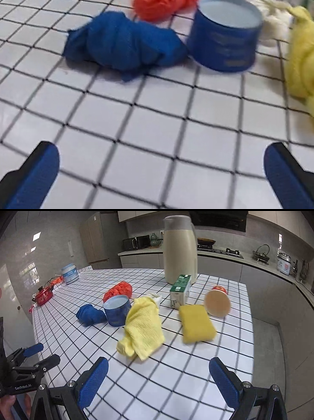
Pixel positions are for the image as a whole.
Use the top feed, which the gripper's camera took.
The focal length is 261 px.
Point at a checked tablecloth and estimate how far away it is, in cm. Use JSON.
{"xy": [124, 130], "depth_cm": 19.8}
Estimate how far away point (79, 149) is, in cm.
18.3
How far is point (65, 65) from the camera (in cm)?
24.7
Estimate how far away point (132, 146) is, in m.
0.187
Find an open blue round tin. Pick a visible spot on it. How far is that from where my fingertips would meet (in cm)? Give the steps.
Where the fingertips would meet: at (157, 138), depth ≈ 13.1 cm
Open blue round tin: at (226, 37), depth ≈ 22.8 cm
Forward = object depth − fingertip depth = 22.8 − 13.1 = 9.7 cm
Right of the fingertips ≈ 6.2 cm
Down from the fingertips ≈ -6.6 cm
Straight-line distance = √(forward² + right² + down²) = √(9.7² + 6.2² + (-6.6)²) = 13.3 cm
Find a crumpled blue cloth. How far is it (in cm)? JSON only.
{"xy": [124, 47], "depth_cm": 22.3}
